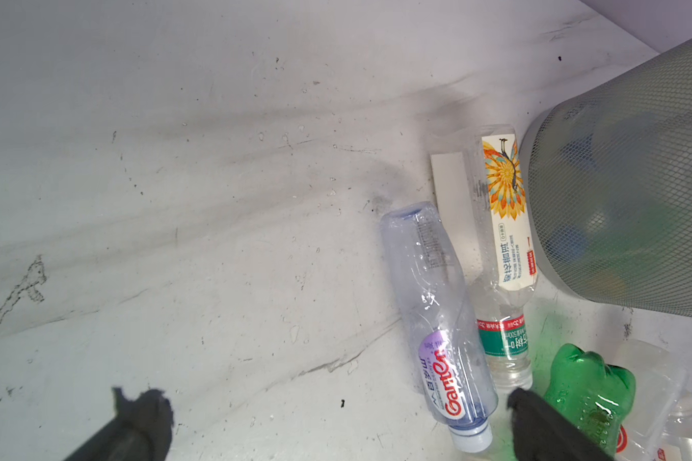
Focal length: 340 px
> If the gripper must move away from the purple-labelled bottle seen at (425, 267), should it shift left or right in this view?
Left.
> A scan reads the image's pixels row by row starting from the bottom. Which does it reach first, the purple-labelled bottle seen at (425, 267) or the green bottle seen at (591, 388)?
The green bottle.
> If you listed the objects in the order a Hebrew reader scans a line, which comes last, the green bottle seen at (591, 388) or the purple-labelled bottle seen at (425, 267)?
The purple-labelled bottle.
